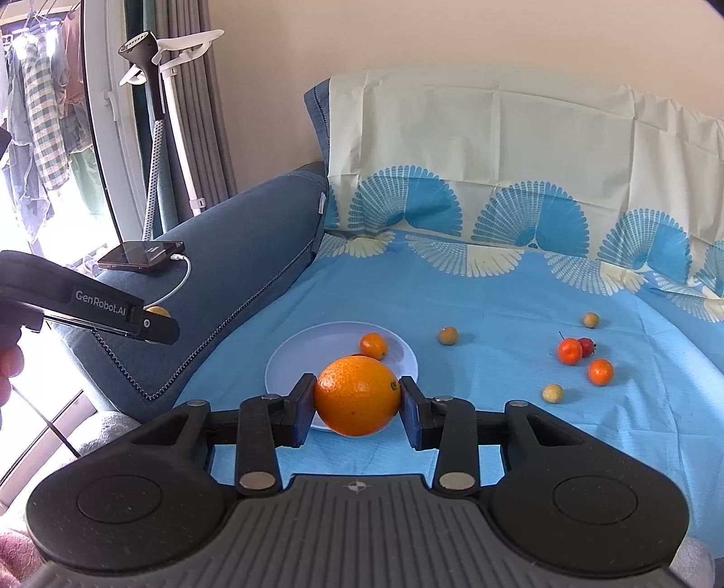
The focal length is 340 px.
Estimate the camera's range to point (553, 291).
Seen from the camera, point (553, 291) lies at a depth of 0.55 meters.

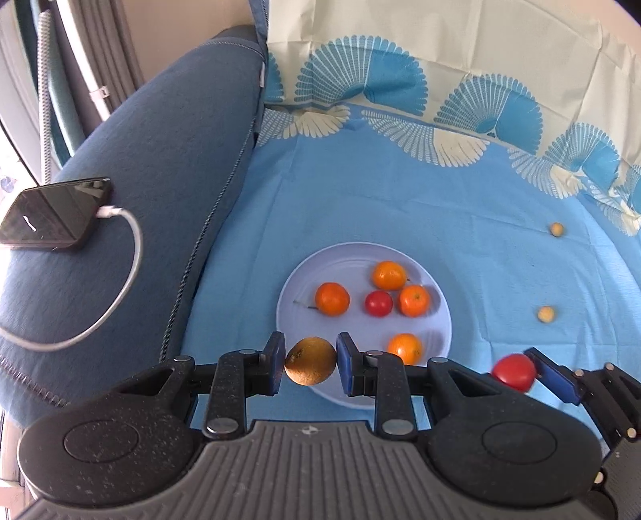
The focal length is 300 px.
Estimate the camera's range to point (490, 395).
Seen from the camera, point (490, 395) lies at a depth of 0.07 meters.

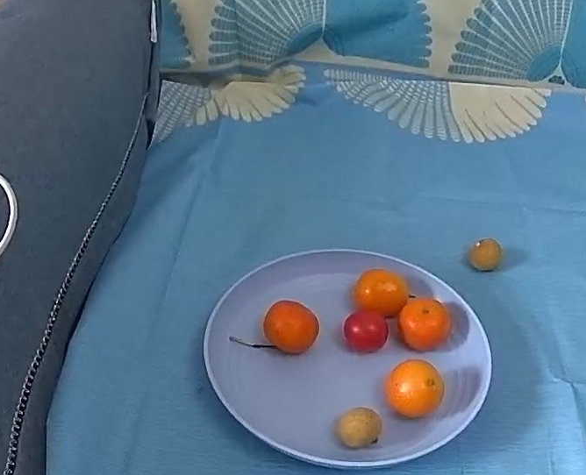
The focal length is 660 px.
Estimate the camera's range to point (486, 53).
Seen from the camera, point (486, 53) lies at a depth of 0.73 meters.

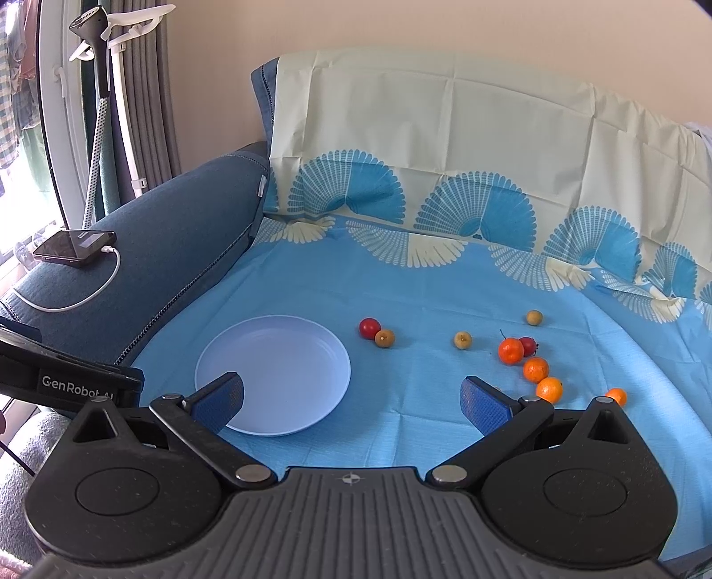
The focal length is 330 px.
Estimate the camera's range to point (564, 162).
Seen from the camera, point (564, 162) lies at a depth of 0.55 meters.

